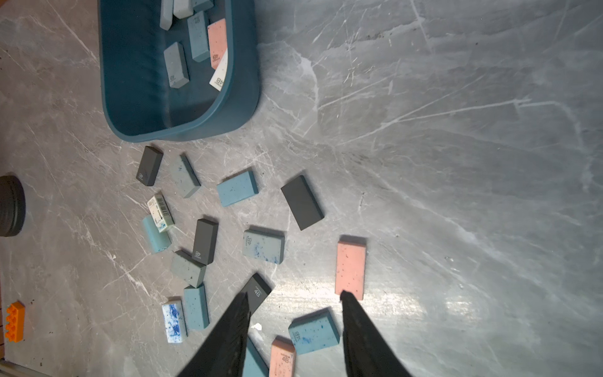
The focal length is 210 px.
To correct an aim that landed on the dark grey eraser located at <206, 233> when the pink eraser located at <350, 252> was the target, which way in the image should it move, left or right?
right
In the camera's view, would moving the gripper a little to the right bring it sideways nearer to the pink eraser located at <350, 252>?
yes
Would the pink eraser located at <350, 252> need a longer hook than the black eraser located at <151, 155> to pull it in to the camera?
no
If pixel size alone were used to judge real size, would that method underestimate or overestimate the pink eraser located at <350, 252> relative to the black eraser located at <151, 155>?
overestimate
